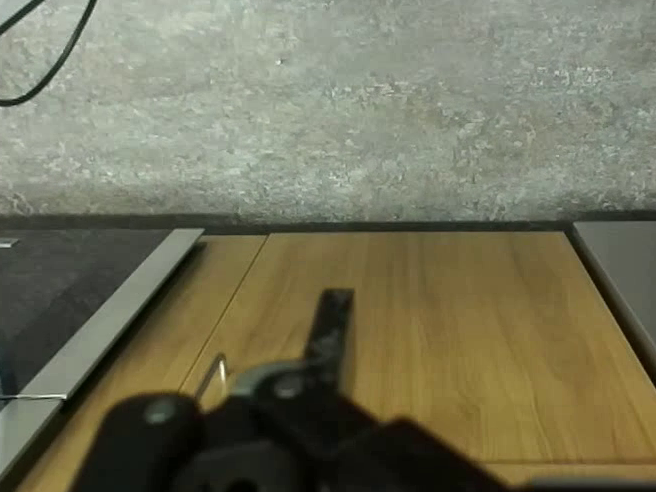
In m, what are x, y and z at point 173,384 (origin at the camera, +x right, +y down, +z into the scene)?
(-0.144, 0.131, 0.719)

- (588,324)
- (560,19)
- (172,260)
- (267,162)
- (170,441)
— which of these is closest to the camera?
(170,441)

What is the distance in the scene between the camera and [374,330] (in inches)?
31.62

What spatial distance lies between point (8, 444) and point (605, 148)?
0.929 m

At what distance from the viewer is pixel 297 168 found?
1.203 meters

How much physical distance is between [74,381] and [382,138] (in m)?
0.646

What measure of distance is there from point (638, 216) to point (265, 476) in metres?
1.182

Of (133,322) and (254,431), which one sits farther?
(133,322)

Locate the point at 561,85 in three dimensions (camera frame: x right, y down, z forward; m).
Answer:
(0.367, -0.253, 1.116)

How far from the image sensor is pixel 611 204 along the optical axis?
117.2 centimetres

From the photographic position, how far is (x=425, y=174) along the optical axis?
1187mm

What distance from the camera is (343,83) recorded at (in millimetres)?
1150

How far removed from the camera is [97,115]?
1205 millimetres

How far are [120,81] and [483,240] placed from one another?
2.025 ft

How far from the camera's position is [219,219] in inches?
48.98

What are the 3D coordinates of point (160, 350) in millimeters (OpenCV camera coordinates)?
(-171, 108, 787)

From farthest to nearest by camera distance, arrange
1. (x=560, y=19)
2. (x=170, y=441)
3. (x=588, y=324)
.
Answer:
(x=560, y=19) → (x=588, y=324) → (x=170, y=441)

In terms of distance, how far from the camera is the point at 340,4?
1.110 m

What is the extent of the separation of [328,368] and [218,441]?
22 mm

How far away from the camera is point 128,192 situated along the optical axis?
4.079 ft

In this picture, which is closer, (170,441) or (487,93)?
(170,441)

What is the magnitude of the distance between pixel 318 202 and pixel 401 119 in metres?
0.195

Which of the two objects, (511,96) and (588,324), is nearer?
(588,324)
